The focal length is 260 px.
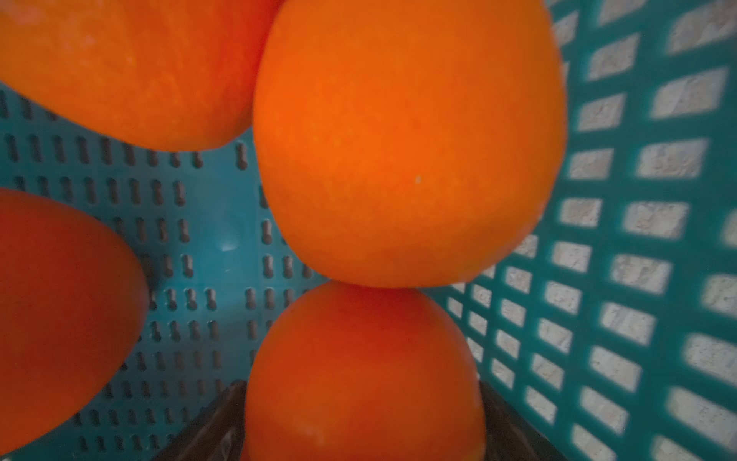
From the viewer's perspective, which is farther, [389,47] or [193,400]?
[193,400]

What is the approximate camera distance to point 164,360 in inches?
5.25

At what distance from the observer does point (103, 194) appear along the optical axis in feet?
0.380

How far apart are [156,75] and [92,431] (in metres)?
0.183

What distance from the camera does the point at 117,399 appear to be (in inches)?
5.30

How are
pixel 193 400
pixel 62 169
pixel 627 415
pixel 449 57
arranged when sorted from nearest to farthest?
pixel 449 57
pixel 627 415
pixel 62 169
pixel 193 400

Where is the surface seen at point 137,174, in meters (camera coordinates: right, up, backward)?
(-0.100, 0.027, -0.115)

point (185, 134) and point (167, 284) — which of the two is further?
point (167, 284)

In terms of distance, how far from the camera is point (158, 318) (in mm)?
127

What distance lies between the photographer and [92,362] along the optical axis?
0.083 m

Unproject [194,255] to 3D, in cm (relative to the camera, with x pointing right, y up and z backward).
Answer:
(-8.0, -0.7, -12.3)

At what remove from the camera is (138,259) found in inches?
4.77

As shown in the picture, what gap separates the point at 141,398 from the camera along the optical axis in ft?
0.443

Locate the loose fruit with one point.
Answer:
(362, 371)

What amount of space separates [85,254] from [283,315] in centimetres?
6.9

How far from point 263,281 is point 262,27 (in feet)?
0.321

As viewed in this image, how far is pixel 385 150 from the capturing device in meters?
0.050
